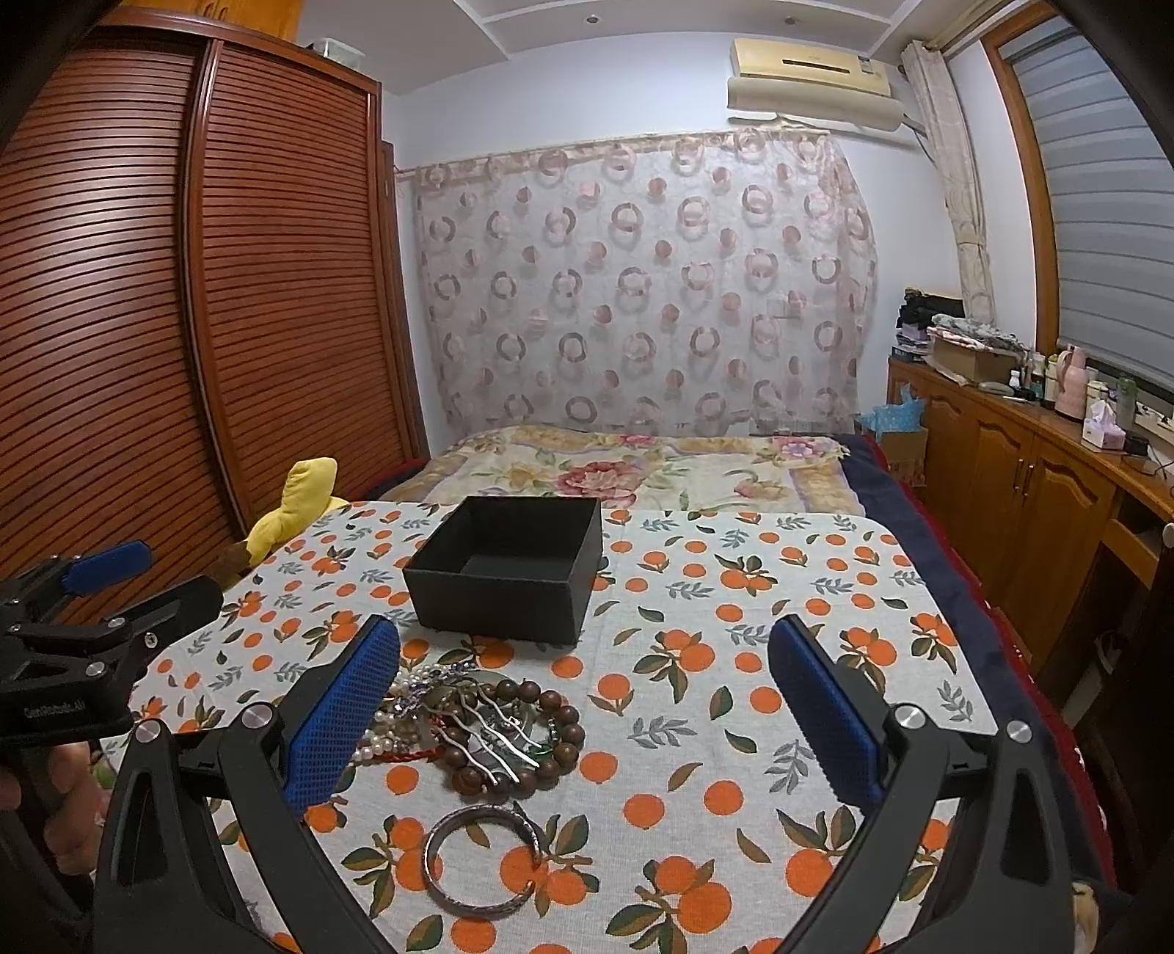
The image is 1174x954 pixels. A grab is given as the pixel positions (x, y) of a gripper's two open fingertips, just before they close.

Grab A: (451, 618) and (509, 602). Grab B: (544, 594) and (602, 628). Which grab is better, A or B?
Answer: B

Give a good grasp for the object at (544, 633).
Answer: [[569, 561], [607, 557]]

